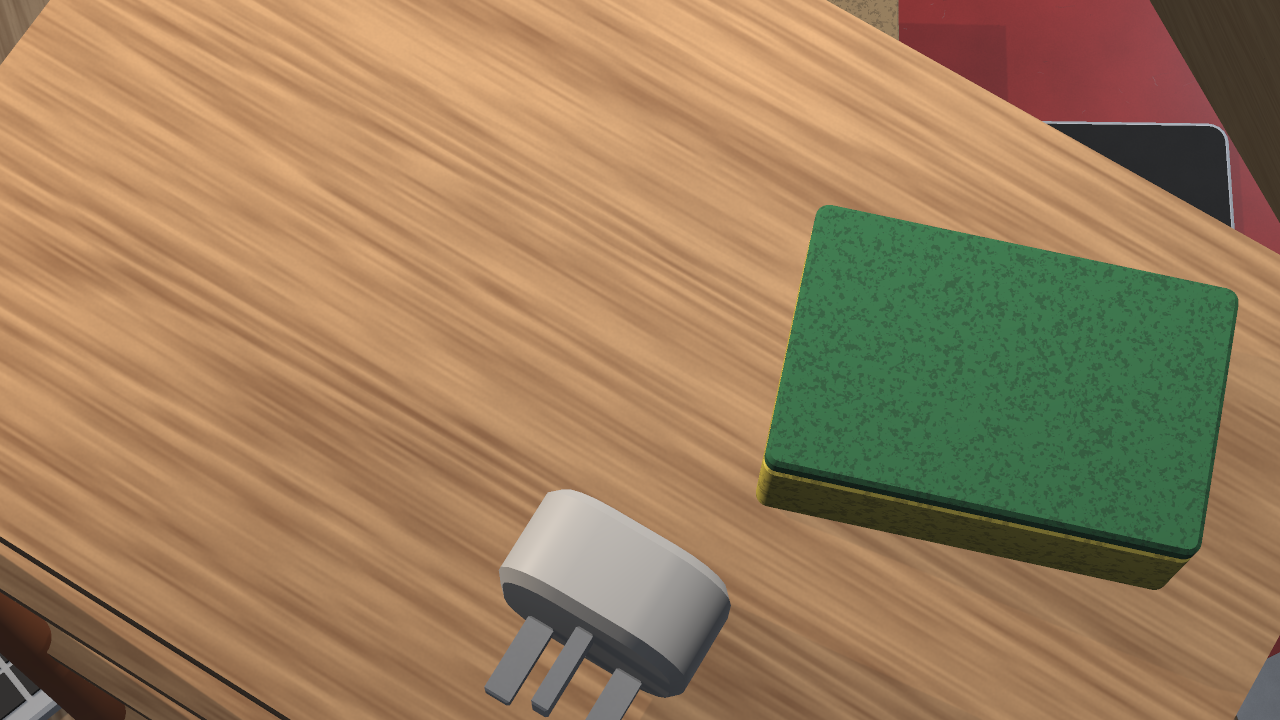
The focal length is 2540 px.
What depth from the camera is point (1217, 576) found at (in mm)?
565

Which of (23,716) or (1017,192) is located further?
(23,716)

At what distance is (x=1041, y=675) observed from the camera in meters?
0.557

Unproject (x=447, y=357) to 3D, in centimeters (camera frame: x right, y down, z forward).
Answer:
(-4.4, -0.1, 57.7)

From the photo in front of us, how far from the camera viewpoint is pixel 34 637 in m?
0.822

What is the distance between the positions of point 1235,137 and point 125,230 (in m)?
1.441

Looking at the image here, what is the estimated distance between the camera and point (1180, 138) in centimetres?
122.3

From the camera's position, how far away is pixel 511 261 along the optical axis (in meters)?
0.584

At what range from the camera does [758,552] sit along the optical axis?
564mm

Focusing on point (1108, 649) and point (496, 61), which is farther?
point (496, 61)

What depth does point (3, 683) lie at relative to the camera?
3.686ft

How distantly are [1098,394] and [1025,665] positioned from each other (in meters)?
0.064

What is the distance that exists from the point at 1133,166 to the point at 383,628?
73.8 centimetres

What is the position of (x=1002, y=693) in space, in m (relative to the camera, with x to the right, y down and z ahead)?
(0.079, 0.073, 0.556)

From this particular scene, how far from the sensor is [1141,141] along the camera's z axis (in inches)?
48.11

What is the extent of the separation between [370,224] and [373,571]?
0.269 feet

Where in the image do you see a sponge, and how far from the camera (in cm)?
[1000,398], 53.9 cm

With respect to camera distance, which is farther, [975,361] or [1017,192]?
[1017,192]
